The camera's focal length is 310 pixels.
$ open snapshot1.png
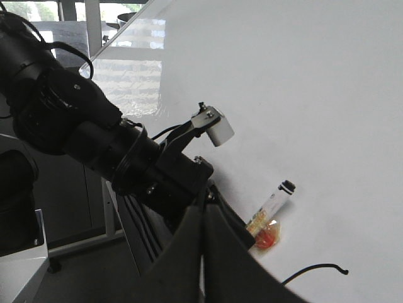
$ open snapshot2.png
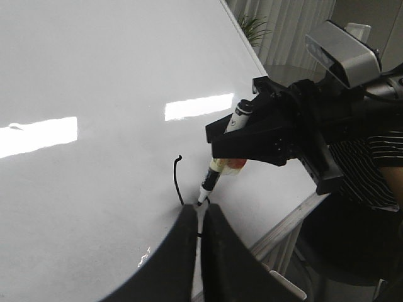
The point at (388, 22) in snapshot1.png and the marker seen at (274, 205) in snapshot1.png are 26.3 centimeters apart.
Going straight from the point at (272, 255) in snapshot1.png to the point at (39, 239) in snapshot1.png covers 36.3 centimeters.
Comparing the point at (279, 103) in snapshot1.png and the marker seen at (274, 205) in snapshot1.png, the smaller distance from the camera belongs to the marker seen at (274, 205) in snapshot1.png.
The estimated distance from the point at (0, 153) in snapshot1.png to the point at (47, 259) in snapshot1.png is 17.5 centimeters.
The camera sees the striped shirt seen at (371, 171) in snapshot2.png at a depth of 93.0 centimeters.
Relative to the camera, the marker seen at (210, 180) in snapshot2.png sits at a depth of 34.5 centimeters.
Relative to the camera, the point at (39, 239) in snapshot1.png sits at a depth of 48.5 centimeters.
